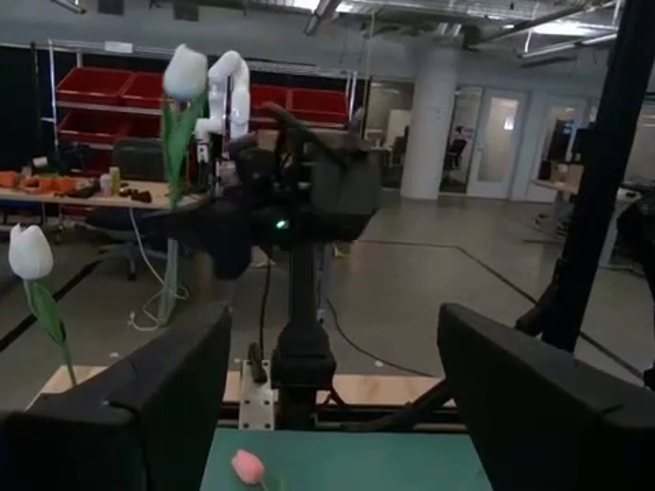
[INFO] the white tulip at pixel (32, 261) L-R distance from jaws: left by 8.9 in
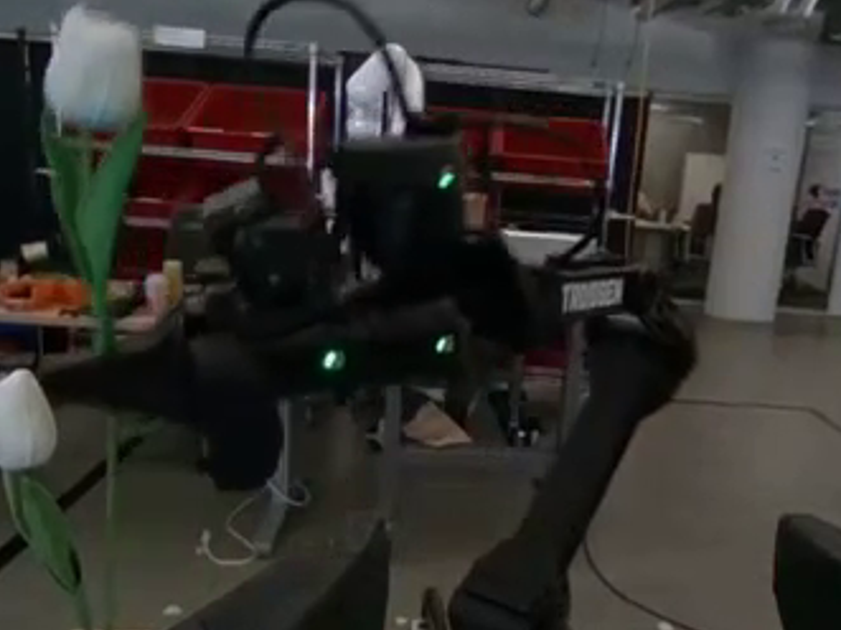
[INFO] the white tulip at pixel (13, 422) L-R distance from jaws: left by 9.2 in
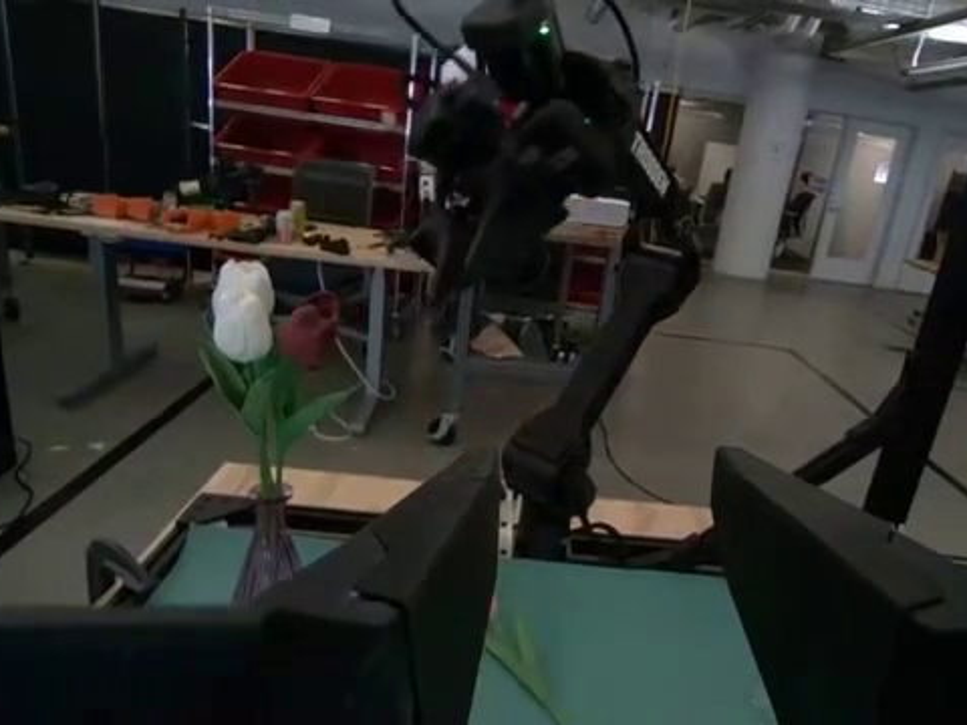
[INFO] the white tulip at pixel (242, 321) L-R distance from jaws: left by 8.2 in
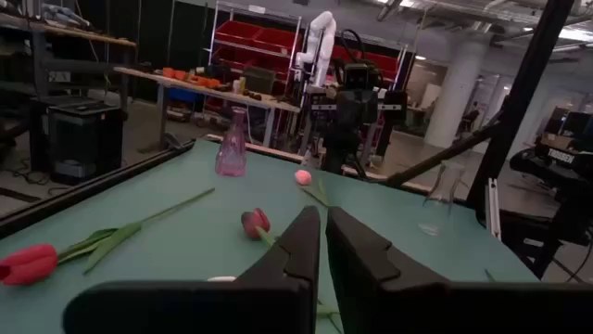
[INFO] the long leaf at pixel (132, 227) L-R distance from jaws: left by 9.0 in
